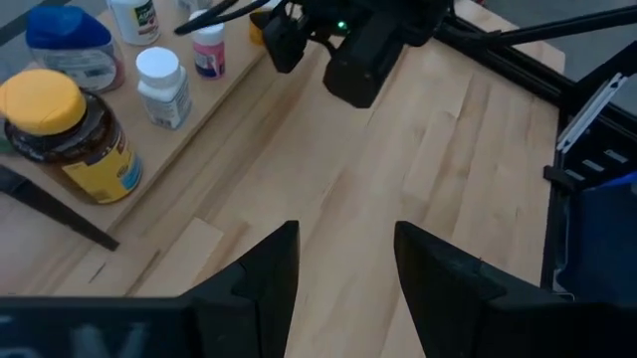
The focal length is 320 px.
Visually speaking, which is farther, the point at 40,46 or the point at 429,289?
the point at 40,46

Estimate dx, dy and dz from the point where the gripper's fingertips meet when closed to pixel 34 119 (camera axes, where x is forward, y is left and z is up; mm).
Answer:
(107, 205, 61)

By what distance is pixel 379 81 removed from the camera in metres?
0.304

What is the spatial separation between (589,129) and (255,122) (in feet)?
2.253

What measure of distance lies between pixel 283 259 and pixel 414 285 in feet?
0.128

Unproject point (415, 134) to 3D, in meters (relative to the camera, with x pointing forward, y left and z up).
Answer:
(0.532, -0.157, 0.078)

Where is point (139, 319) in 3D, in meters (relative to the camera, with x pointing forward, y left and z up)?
(0.034, 0.019, -0.015)

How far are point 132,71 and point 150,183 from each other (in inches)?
6.00

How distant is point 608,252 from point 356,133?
893mm

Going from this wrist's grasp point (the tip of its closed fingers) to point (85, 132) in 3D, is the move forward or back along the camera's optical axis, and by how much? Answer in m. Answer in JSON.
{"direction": "forward", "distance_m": 0.136}

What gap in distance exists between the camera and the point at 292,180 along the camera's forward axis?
0.443 metres

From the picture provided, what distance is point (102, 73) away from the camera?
353 mm

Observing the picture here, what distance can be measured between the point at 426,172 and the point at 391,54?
9.72 inches

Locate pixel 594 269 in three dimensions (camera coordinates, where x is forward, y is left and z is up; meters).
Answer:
(0.866, -0.745, -0.240)

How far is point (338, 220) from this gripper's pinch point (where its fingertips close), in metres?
0.328

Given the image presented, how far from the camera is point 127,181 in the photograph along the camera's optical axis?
1.049 ft

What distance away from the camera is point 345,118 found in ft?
1.671

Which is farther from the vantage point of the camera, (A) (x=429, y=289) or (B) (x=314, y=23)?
(B) (x=314, y=23)

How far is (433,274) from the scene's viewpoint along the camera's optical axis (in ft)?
0.259

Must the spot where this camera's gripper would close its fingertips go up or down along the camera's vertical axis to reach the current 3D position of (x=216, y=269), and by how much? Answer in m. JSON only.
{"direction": "down", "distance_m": 0.083}

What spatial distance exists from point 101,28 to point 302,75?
27.8cm

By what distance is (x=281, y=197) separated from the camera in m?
0.429

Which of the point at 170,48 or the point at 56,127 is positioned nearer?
the point at 56,127

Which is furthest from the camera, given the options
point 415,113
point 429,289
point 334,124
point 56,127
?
point 415,113

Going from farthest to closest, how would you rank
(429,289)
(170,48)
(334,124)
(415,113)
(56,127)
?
(415,113)
(334,124)
(170,48)
(56,127)
(429,289)

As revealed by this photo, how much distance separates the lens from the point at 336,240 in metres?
0.424

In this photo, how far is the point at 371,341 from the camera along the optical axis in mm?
384
